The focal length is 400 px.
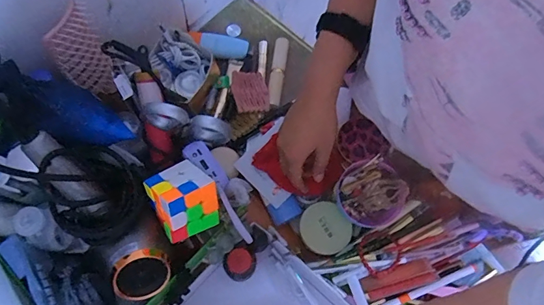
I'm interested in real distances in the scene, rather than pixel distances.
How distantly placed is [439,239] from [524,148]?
12.38 inches

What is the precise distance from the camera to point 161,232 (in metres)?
0.432

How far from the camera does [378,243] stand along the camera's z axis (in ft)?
1.828

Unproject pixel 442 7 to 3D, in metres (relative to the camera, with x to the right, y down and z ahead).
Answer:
(0.107, -0.091, 0.256)

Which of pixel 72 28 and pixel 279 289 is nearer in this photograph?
pixel 72 28

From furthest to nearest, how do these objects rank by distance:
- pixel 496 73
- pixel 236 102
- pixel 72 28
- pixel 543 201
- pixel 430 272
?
pixel 236 102
pixel 430 272
pixel 72 28
pixel 543 201
pixel 496 73

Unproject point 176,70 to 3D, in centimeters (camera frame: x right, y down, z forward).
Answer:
(-13.6, -11.6, 56.2)

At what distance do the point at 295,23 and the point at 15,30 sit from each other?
0.754 m

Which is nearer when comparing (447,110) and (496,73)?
(496,73)

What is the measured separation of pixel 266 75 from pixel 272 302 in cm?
34.5

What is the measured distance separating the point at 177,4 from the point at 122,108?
19.8 cm

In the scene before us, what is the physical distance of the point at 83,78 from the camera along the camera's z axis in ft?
1.544

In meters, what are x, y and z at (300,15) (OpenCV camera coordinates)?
(0.072, -0.357, 1.048)

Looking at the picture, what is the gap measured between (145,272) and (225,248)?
0.090m

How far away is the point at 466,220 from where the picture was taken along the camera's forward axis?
0.533m

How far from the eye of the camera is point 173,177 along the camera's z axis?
0.425m

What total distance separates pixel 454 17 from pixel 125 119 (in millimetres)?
394

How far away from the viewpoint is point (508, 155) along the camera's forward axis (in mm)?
266

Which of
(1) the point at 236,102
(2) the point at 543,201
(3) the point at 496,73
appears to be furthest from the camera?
(1) the point at 236,102

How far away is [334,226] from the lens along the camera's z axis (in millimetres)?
567

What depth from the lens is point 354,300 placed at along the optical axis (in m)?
0.532

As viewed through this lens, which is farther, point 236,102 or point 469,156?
point 236,102

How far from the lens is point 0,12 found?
385mm
